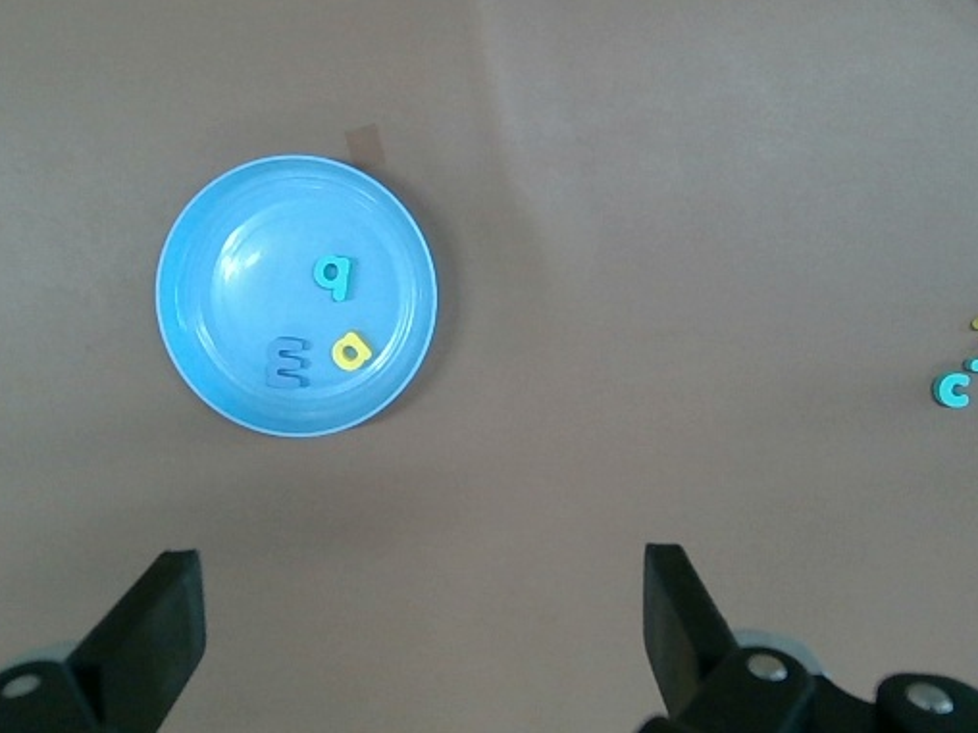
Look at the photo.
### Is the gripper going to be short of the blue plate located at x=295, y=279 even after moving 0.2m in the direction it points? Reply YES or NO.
YES

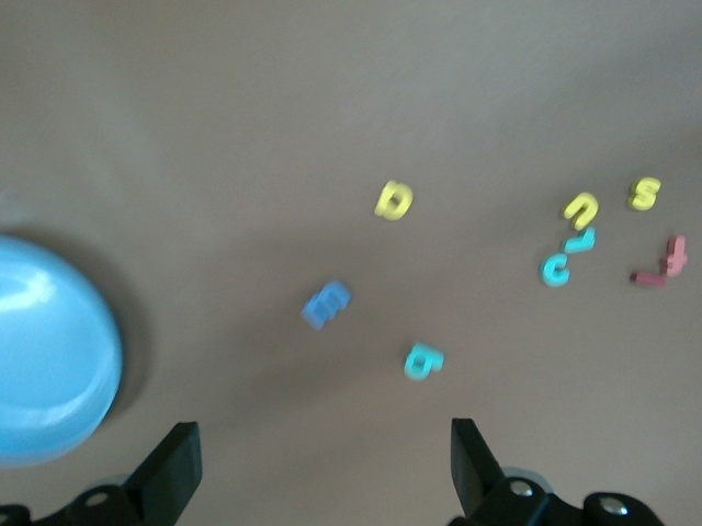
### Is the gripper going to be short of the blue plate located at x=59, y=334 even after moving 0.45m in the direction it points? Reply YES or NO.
NO

